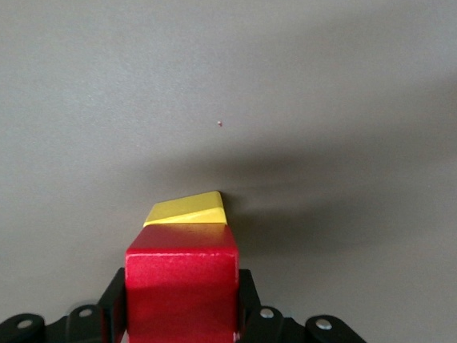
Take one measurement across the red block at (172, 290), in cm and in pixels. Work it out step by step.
True span ~ 4.7 cm
Edge pixels: (126, 290), (237, 290)
Apparent span = 237 - 126 = 111 px
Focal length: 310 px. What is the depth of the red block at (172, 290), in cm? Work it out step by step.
Distance = focal length * true span / apparent span = 310 * 4.7 / 111 = 13.1 cm
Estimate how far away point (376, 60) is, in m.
0.221
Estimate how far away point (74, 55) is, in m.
0.216
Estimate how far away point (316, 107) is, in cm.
22.5
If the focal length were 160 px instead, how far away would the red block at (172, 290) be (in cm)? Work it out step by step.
Distance = focal length * true span / apparent span = 160 * 4.7 / 111 = 6.8 cm
